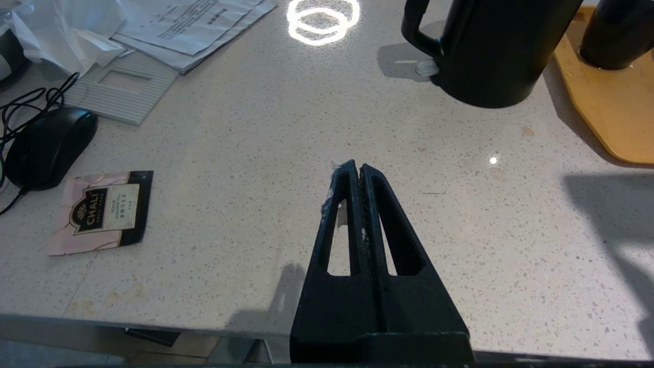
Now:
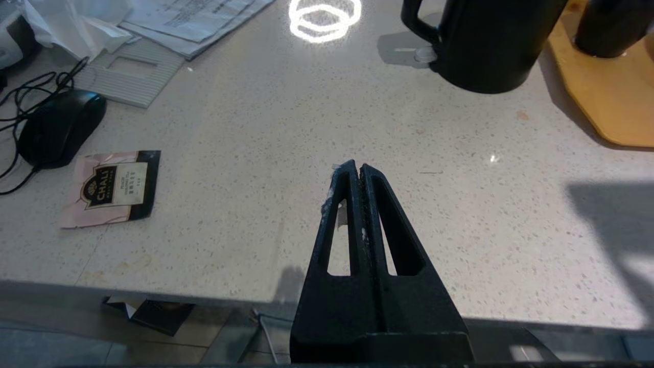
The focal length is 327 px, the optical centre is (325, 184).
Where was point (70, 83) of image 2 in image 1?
[60, 99]
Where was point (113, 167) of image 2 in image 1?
[104, 190]
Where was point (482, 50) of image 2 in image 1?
[485, 65]
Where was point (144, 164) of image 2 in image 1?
[136, 186]
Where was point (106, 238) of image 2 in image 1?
[96, 265]
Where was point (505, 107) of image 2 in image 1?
[509, 122]
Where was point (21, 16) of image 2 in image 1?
[9, 30]
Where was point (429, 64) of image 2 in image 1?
[430, 77]
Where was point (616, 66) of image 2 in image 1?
[623, 78]
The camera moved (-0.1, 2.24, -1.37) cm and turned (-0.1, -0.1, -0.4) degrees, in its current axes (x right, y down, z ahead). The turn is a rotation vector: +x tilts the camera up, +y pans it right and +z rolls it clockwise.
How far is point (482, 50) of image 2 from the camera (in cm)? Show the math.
Match in image 1: (485, 65)
Lens distortion: small
Corrected for the turn = (485, 65) rotated by (0.1, 0.1, 0.4) degrees = (487, 65)
Disparity in y = 65 − 50 = 15 px
Pixels from centre = 65 − 184 = -119 px
Depth = (focal length × move down − pixels from centre × move ahead) / disparity = (327 × 2.24 − (-119) × (-1.37)) / 15 = (732.48 − 163.03) / 15 = 569.45 / 15 = 38.0 cm
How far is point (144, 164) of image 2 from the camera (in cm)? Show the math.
Match in image 1: (136, 186)
Lens distortion: small
Corrected for the turn = (136, 186) rotated by (0.1, 0.1, 0.4) degrees = (137, 184)
Disparity in y = 184 − 164 = 20 px
Pixels from centre = 184 − 184 = 0 px
Depth = (focal length × move down − pixels from centre × move ahead) / disparity = (327 × 2.24 − 0 × (-1.37)) / 20 = (732.48 − 0) / 20 = 732.48 / 20 = 36.6 cm
